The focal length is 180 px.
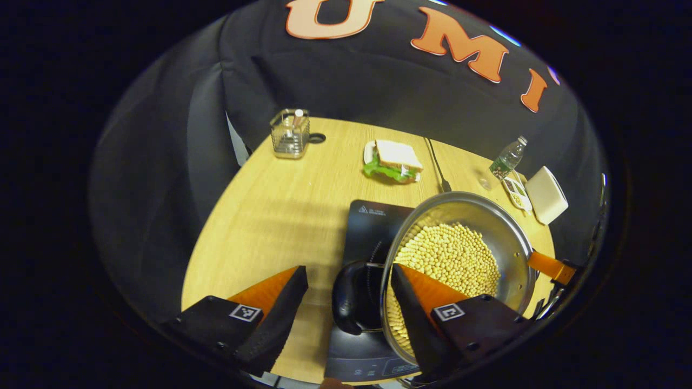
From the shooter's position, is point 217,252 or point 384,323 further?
point 217,252

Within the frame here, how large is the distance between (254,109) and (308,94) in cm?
24.2

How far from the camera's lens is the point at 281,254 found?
0.258 meters

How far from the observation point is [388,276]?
0.134m

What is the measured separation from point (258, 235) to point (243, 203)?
92 millimetres

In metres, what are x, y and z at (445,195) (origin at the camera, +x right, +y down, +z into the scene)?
(0.131, 0.000, 0.199)

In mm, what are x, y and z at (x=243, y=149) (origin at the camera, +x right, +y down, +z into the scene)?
(-496, -251, 702)

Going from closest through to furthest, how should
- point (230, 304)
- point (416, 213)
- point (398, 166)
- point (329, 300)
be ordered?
point (230, 304)
point (416, 213)
point (329, 300)
point (398, 166)

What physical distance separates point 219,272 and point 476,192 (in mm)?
682

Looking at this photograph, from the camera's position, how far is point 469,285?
17.2 cm

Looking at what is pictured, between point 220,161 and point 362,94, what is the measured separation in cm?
59.4

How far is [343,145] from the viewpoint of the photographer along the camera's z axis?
0.485 m

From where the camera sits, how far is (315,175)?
1.276 ft

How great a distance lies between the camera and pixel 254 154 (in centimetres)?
41.5

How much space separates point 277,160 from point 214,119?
1.214 feet

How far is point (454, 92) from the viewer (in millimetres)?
401

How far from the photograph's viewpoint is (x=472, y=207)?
8.25 inches

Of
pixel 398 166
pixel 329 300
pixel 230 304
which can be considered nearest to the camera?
pixel 230 304

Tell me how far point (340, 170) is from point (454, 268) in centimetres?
33.4

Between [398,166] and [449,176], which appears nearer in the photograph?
[398,166]

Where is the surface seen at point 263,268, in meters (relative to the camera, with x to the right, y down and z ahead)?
(-0.134, 0.136, 0.234)

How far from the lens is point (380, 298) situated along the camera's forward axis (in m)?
0.120
